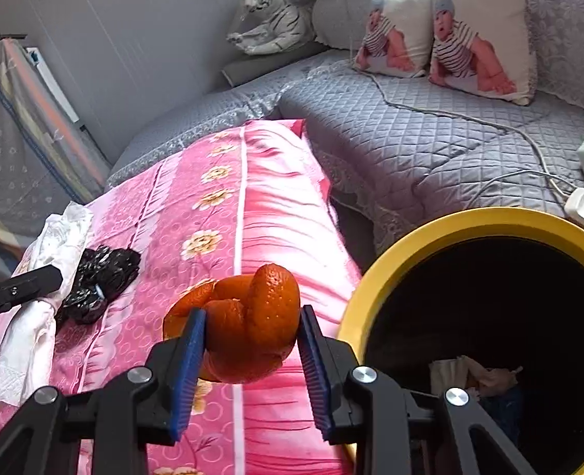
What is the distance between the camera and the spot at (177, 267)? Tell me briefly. Estimated at 32.5 cm.
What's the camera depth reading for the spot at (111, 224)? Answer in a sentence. The camera is 52.2 cm from the spot at (111, 224).
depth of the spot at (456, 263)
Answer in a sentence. I'd estimate 28.6 cm.
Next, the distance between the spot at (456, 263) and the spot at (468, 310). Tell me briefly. Around 6.6 cm, point to point.
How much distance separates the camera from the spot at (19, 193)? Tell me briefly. 156.6 cm from the camera.
